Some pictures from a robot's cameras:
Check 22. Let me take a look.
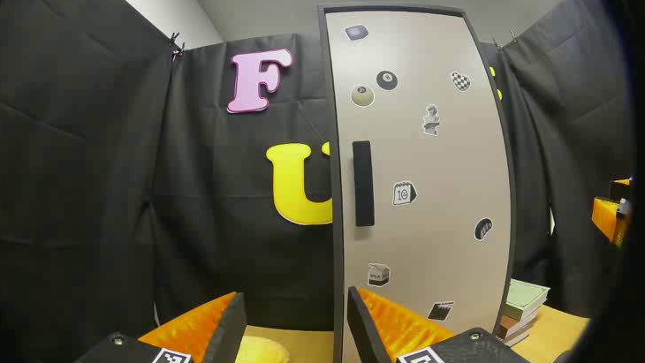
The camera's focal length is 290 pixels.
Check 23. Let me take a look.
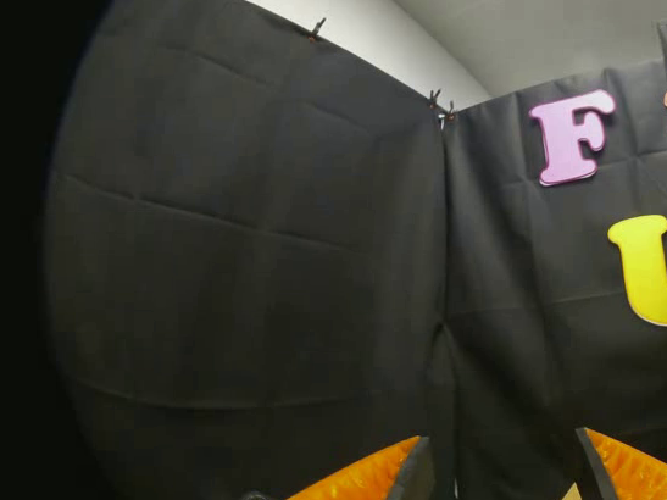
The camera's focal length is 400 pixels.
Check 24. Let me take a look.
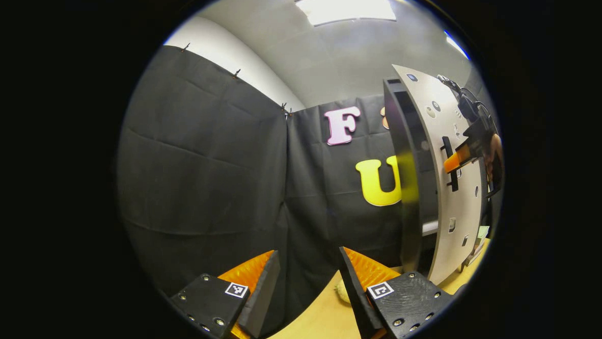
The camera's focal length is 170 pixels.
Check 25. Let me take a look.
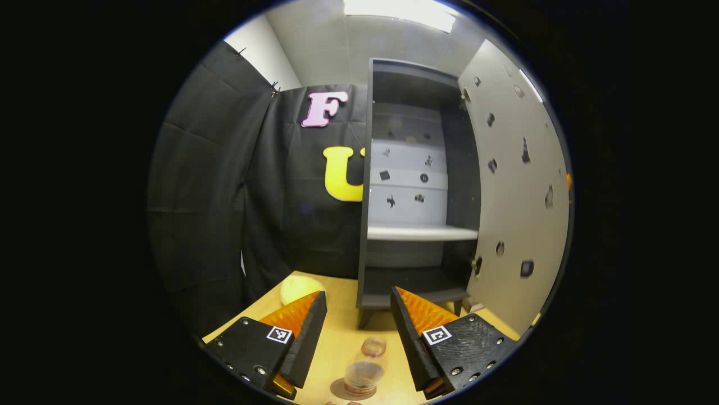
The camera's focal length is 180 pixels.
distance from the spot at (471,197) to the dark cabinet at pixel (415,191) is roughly 25.3 centimeters
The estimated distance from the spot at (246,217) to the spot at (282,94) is 109.4 centimeters.
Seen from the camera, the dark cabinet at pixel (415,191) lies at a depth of 69.5 centimeters.
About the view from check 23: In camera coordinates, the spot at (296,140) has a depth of 104.2 centimeters.
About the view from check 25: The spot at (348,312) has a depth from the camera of 52.0 centimeters.
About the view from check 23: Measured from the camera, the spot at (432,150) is 140.9 centimeters away.
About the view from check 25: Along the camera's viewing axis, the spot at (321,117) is 97.1 centimeters out.
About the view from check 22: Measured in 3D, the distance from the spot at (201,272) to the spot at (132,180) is 50.3 centimeters.
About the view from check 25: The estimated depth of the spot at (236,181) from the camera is 89.9 centimeters.
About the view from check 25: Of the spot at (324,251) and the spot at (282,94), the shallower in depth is the spot at (324,251).
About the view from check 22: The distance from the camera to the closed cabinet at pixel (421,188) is 49.4 centimeters.
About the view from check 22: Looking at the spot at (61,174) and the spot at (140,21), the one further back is the spot at (140,21).
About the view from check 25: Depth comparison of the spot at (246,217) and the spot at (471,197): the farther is the spot at (246,217).
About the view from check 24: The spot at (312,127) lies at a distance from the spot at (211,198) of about 94.0 centimeters.
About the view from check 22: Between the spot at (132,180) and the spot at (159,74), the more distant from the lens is the spot at (159,74).
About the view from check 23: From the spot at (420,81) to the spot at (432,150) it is 96.5 centimeters.
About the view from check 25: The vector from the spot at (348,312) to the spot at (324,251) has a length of 40.9 centimeters.
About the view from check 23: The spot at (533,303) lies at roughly 89.9 centimeters from the camera.
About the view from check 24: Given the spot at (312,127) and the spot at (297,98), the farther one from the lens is the spot at (297,98).
